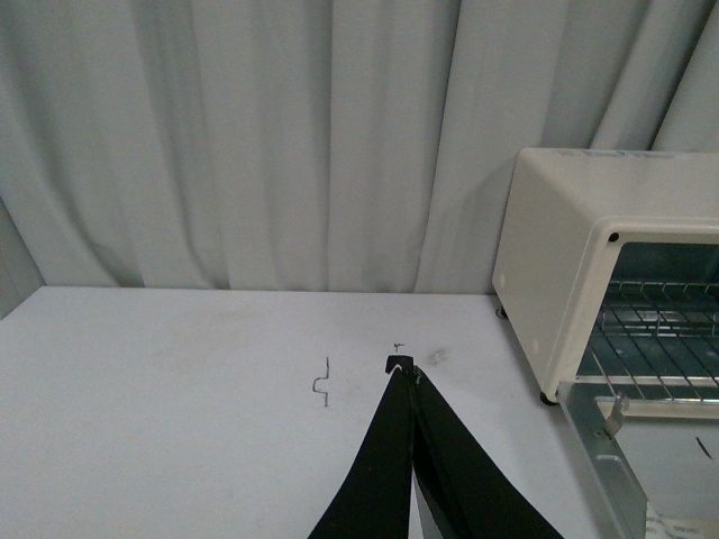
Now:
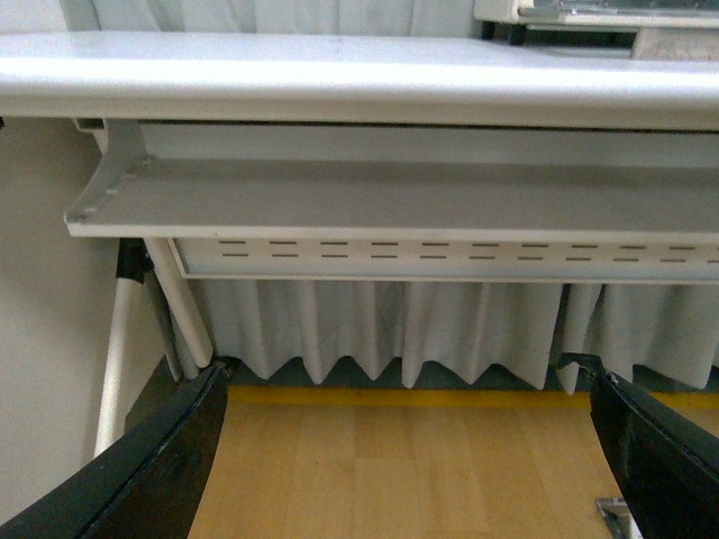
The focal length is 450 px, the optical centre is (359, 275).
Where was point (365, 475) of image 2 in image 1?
hidden
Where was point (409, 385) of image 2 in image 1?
hidden
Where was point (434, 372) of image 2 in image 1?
hidden
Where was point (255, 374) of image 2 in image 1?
hidden
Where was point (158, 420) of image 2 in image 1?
on the gripper
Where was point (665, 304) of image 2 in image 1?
hidden
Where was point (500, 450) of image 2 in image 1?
hidden
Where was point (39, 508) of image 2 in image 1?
on the gripper
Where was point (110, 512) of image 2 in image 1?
on the gripper
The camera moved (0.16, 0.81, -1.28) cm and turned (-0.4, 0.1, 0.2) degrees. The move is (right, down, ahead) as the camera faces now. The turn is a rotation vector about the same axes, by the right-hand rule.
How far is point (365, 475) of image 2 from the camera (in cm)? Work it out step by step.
Match in image 1: hidden, so can't triangulate
Depth ≈ 80.9 cm
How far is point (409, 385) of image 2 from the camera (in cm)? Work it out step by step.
Match in image 1: hidden, so can't triangulate
Depth ≈ 96.9 cm
